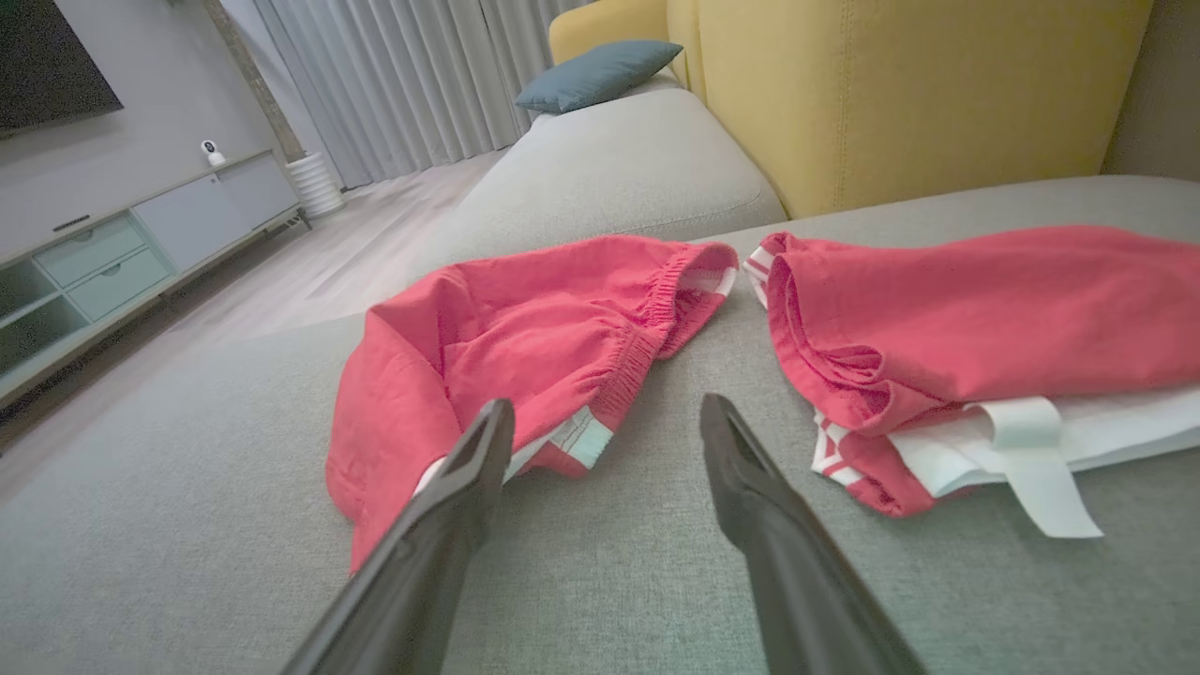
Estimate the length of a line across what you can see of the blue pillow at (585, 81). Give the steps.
Actual span ≈ 52.9 cm
Opposite edges: (529, 108), (669, 42)
Apparent span = √((669 - 529)² + (108 - 42)²) = 155 px
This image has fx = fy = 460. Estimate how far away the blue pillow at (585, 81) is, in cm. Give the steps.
Distance from the camera = focal length × actual span / apparent span = 460 × 52.9 / 155 = 157.0 cm
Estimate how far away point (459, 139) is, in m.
3.510
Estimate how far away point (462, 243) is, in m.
0.670
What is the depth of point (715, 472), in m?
0.091
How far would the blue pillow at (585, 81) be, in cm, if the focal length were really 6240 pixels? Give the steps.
Distance from the camera = focal length × actual span / apparent span = 6240 × 52.9 / 155 = 2129.7 cm
